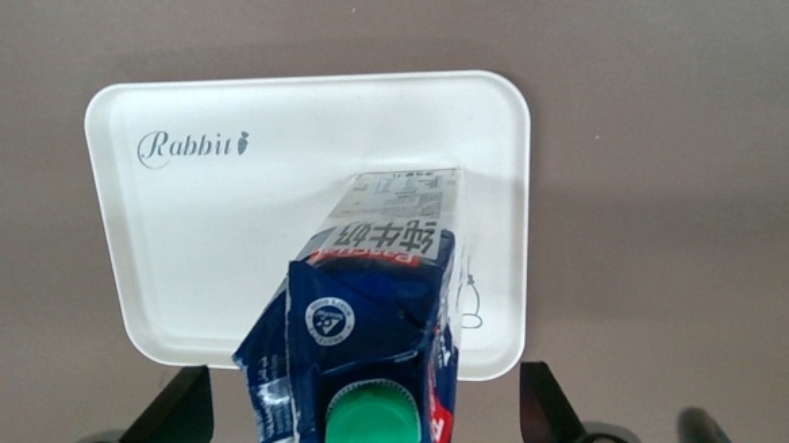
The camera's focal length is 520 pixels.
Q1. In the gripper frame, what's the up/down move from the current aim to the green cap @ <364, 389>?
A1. 0.6cm down

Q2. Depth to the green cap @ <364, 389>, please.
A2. 16.4cm

